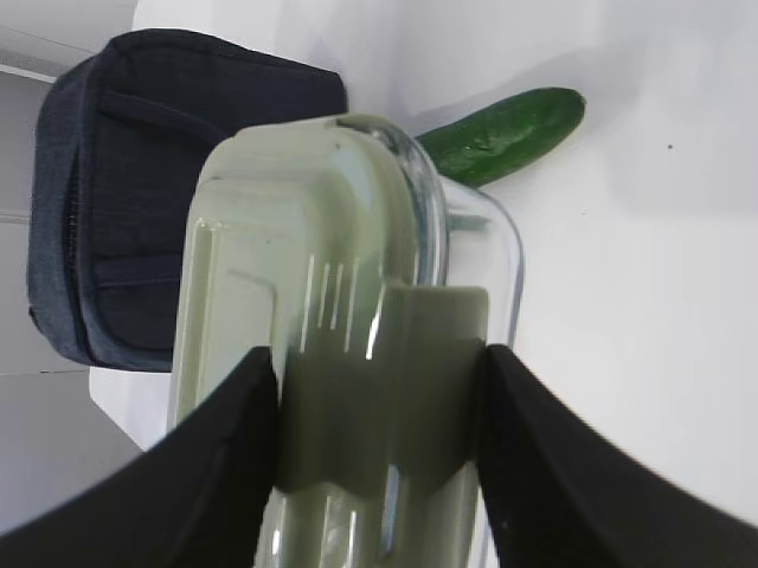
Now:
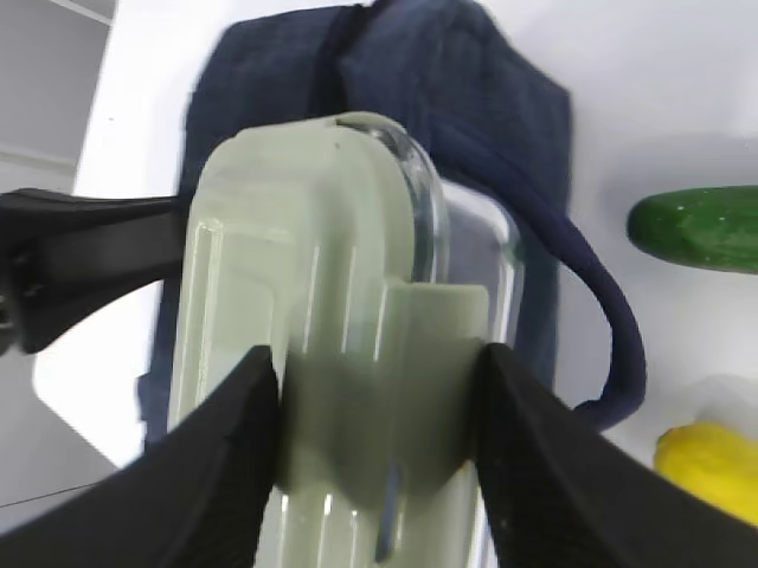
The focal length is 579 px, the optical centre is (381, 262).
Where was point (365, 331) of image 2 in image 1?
moved
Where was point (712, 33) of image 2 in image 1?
[414, 44]
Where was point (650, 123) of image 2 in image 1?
[388, 116]
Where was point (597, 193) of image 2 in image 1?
hidden
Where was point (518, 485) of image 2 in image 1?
on the gripper
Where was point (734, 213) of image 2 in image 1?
hidden
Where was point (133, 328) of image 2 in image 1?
hidden
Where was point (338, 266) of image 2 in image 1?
moved
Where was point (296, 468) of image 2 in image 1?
moved
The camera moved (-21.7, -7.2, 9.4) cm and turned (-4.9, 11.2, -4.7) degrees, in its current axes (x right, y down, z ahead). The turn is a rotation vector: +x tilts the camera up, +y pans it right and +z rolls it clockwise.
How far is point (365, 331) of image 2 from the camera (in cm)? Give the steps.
Match in image 1: it moved, so can't triangulate
Estimated depth ~ 10.2 cm
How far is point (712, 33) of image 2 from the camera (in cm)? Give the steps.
Match in image 1: (414, 44)
Lens distortion: small
With the camera's turn undone = (414, 44) rotated by (4.9, -11.2, 4.7) degrees = (320, -17)
Parallax in x = 320 - 712 = -392 px
Pixels from centre = 320 - 381 = -61 px
Depth = (focal length * move right - pixels from centre * move ahead) / parallax = (579 * (-21.7) - (-61) * 9.4) / (-392) = (-12564.3 - (-573.4)) / (-392) = -11990.9 / (-392) = 30.6 cm
